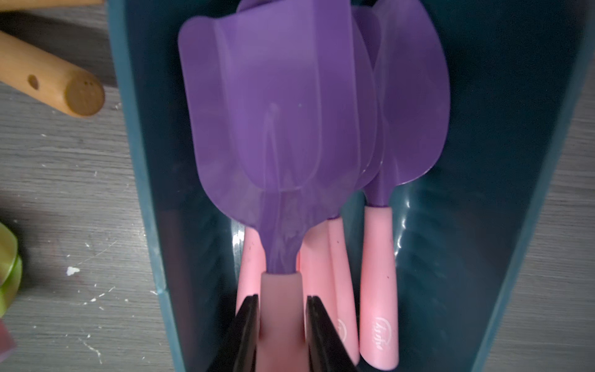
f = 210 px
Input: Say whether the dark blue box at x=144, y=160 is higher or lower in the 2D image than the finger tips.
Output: higher
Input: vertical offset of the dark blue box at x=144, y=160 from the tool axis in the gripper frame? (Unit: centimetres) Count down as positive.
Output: -6.1
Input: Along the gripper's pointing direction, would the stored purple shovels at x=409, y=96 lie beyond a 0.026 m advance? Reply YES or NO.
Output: YES
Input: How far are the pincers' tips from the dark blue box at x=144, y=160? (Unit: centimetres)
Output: 8.3
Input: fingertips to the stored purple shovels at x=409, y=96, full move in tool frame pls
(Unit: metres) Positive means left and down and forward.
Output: (-0.067, -0.078, 0.063)
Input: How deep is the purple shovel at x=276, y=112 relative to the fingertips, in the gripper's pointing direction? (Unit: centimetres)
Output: 2.5
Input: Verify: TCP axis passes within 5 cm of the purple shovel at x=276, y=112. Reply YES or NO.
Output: NO
